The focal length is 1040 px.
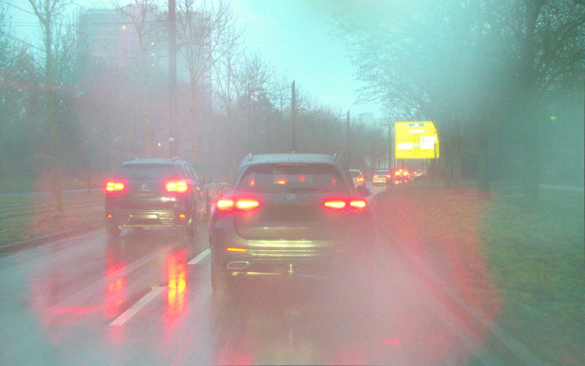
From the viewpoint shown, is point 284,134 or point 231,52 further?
point 231,52

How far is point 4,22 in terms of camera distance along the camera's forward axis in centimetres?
4602

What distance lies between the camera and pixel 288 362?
10.7 m

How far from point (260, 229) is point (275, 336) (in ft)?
3.65

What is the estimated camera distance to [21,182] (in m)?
76.8

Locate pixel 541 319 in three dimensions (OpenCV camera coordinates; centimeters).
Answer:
(217, 120, 905)

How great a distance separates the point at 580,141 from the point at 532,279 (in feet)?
191

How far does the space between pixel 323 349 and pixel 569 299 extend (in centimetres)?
255

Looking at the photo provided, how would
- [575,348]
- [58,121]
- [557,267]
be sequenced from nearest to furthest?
[575,348] < [557,267] < [58,121]

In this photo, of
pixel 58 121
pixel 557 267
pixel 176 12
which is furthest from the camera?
pixel 176 12

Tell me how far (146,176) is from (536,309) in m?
12.2

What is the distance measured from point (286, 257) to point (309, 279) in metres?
0.33

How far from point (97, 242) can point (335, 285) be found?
10478 millimetres

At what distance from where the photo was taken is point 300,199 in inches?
429

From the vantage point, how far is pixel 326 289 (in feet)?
35.7

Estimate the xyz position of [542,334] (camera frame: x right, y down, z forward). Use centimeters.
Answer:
(203, 124, 840)

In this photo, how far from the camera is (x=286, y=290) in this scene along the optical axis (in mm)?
10805

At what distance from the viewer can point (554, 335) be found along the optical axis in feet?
27.3

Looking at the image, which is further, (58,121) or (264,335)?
(58,121)

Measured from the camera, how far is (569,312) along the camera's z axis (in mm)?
9551

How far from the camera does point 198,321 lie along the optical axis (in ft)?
34.9

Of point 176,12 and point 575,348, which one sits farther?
point 176,12

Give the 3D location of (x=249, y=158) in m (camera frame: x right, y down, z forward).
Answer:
(-0.43, -0.22, 10.88)
